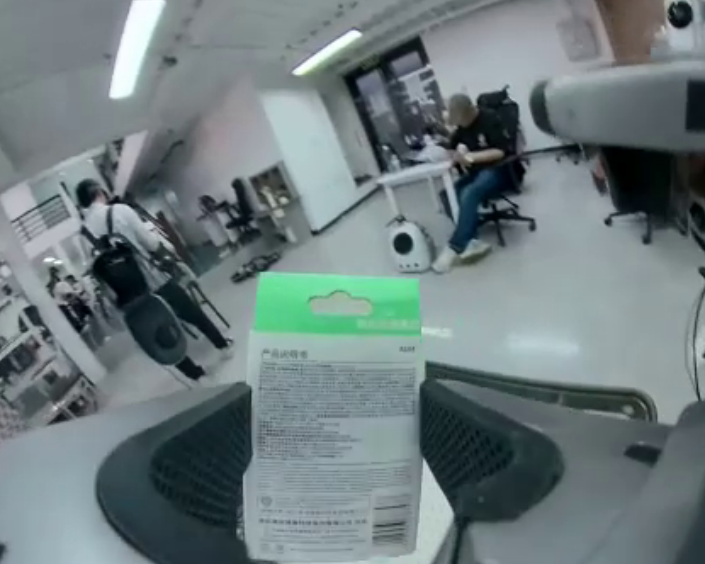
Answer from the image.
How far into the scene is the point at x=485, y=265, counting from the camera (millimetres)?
1874 mm
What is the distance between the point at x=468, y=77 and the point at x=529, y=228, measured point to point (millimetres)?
3609 mm
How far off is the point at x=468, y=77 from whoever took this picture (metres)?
3.606 m
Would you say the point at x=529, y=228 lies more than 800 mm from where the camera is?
yes
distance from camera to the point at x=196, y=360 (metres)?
2.142 m
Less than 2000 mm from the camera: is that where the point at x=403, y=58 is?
no
